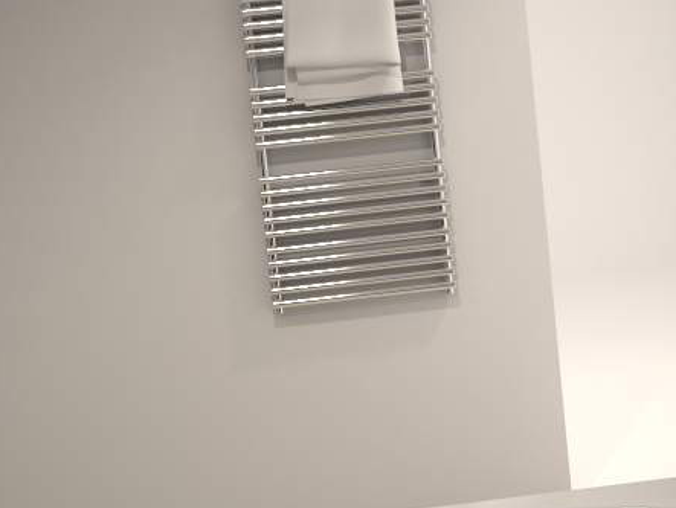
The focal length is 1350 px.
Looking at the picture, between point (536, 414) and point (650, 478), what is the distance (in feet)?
1.49

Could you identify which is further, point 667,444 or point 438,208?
point 667,444

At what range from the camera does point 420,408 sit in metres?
3.60

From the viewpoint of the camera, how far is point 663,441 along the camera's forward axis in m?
4.11

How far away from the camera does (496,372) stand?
360cm

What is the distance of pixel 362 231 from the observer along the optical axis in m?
3.52

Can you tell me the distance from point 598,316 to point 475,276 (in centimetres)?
229

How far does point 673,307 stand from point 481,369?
93.3 inches

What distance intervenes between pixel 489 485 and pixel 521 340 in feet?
1.29

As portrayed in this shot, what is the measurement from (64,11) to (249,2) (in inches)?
18.4

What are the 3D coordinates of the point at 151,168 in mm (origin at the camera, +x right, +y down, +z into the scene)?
(-475, -219, 3469)

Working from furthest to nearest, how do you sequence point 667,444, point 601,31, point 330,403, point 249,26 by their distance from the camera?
point 601,31
point 667,444
point 330,403
point 249,26

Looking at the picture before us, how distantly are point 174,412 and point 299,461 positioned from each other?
349mm

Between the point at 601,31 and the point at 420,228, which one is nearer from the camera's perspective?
the point at 420,228

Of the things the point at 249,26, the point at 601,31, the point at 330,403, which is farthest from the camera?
the point at 601,31

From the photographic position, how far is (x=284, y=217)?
136 inches

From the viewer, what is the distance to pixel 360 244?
11.4 ft

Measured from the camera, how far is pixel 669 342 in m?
5.19

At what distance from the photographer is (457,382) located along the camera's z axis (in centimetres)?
359

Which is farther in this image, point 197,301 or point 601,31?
point 601,31

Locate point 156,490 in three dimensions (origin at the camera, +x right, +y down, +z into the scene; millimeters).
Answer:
(-467, 603, 3611)

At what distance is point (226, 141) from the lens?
346cm

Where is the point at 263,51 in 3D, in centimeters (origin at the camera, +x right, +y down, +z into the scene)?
(-19, -51, 338)
